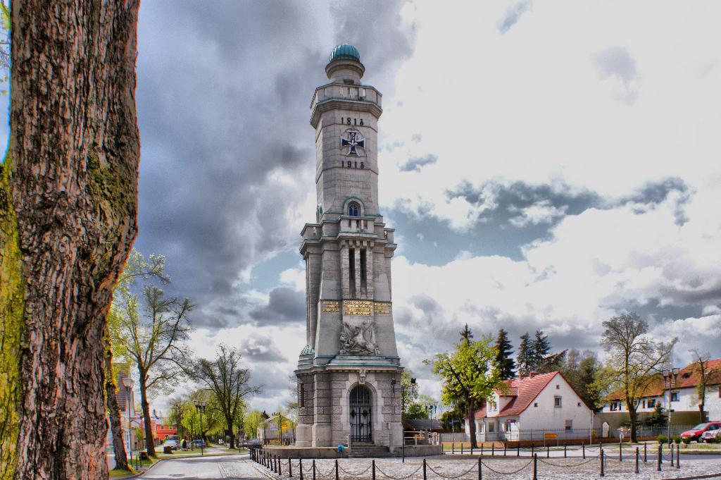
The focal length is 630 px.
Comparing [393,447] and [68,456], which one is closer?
[68,456]

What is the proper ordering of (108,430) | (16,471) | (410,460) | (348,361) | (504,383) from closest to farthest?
(16,471) < (108,430) < (410,460) < (348,361) < (504,383)

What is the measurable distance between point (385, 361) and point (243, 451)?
26043mm

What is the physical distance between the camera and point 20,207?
5.22 m

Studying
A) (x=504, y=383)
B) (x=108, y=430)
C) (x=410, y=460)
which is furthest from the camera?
(x=504, y=383)

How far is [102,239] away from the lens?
554cm

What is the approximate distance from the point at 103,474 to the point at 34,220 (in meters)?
2.31

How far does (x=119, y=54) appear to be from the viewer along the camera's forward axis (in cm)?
610

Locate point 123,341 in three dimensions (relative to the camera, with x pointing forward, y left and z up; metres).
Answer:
(35.12, 13.17, -5.64)

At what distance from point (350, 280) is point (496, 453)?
15.4 m

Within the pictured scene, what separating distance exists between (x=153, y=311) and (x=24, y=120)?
1503 inches

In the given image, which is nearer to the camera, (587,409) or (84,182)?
(84,182)

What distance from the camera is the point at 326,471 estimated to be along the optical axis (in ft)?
88.7

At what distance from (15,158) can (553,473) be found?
2305cm

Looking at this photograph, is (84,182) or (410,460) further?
(410,460)

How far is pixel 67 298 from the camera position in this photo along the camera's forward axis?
5305 millimetres

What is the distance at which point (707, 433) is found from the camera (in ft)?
145

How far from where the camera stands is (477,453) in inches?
1651

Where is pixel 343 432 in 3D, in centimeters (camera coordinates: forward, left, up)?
(4203, 110, -1278)

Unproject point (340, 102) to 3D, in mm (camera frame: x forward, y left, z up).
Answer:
(48719, 1547, 10585)

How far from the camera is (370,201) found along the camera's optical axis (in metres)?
48.1

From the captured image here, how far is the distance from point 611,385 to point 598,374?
56.7 inches

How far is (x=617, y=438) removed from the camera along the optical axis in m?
57.0
